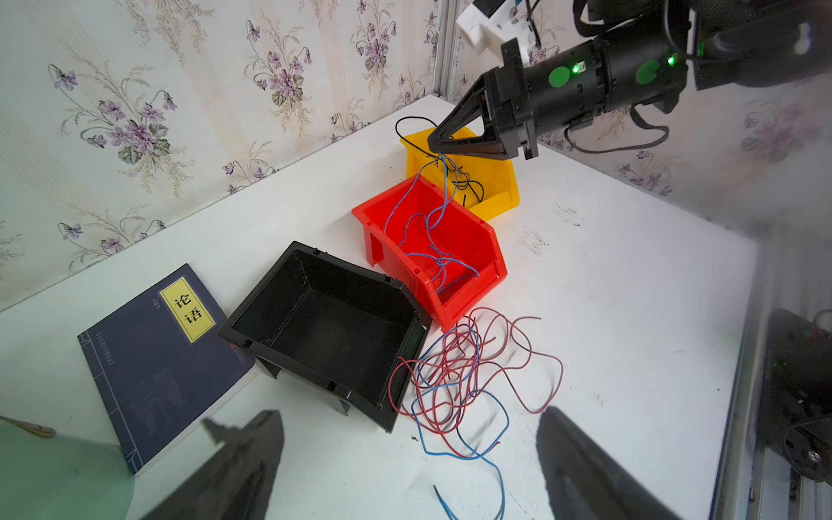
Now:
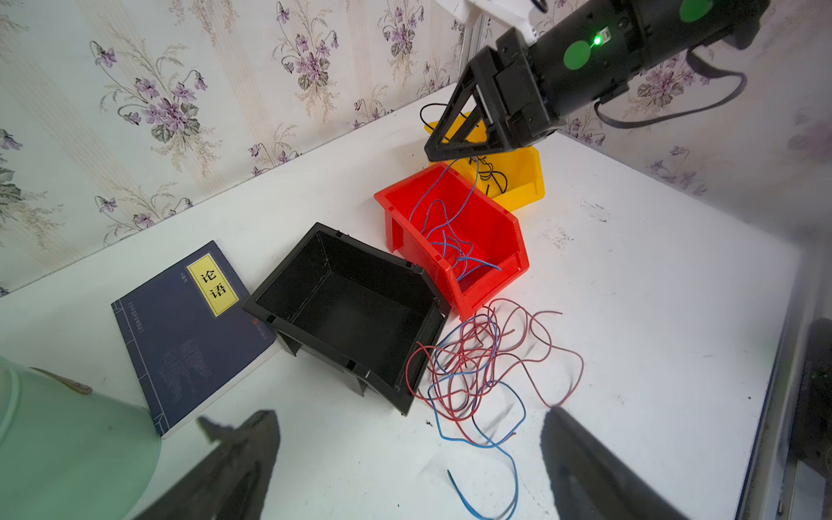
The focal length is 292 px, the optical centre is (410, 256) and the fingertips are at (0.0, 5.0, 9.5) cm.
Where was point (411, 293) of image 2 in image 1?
[391, 307]
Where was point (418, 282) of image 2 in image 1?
[398, 296]
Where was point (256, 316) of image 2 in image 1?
[233, 341]
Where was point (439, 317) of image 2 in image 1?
[420, 330]
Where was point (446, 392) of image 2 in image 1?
[430, 405]
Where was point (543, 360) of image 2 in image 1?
[524, 367]
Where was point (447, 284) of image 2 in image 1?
[427, 297]
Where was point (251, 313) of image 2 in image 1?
[227, 338]
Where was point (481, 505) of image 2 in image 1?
[469, 517]
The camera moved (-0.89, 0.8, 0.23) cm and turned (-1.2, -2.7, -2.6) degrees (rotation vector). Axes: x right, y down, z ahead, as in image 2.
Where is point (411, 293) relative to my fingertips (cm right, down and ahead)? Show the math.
In image 1: (391, 307)
Lens distortion: small
Without the rotation = (391, 307) rotated by (1.2, 2.7, 2.6) degrees = (403, 300)
Disparity in x = 403 - 411 = -8 px, too small to triangulate
Depth ≈ 34.1 cm
Right of the camera ≈ 0.0 cm
Down from the camera ≈ 4.1 cm
Offset = (right, down, depth) - fingertips = (0.0, 4.1, 34.1) - (0.0, 5.0, 9.5) = (0.0, -0.9, 24.6) cm
Would closing now pinch that exact spot? no
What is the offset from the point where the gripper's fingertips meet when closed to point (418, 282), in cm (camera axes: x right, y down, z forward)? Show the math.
In image 1: (398, 296)
Lens distortion: small
Without the rotation = (398, 296) rotated by (1.2, 2.7, 2.6) degrees = (410, 289)
Disparity in x = 410 - 418 = -8 px, too small to triangulate
Depth ≈ 31.8 cm
Right of the camera ≈ 0.8 cm
Down from the camera ≈ 2.6 cm
Offset = (right, down, depth) - fingertips = (0.8, 2.6, 31.8) - (0.0, 5.0, 9.5) = (0.8, -2.4, 22.3) cm
Would closing now pinch that exact spot? no
